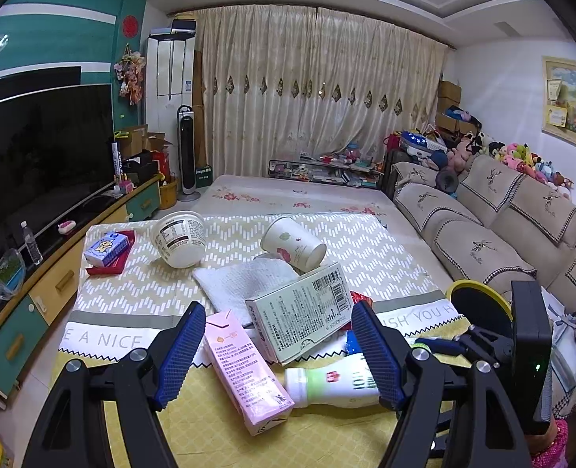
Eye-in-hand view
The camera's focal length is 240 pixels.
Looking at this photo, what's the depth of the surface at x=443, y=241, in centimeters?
Roughly 135.5 centimeters from the viewpoint.
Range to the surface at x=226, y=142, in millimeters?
The camera is 2705 millimeters from the surface at x=226, y=142.
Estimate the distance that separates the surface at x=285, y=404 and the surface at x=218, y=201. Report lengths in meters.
Around 1.904 meters, point to point.
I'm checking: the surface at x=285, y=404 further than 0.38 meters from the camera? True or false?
false
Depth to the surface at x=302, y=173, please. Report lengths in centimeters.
Roughly 260.5 centimeters.
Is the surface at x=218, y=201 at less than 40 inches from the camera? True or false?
false
